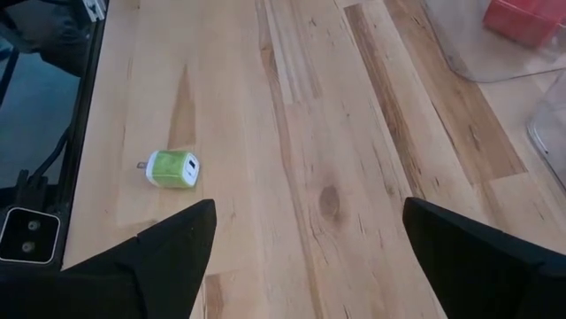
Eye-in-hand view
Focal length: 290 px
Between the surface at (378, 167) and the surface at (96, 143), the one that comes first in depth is the surface at (378, 167).
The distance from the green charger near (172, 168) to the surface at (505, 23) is 33 cm.
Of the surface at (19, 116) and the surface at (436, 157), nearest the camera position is the surface at (436, 157).
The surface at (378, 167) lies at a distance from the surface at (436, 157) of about 5 cm.
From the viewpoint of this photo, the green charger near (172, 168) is 25 cm away.
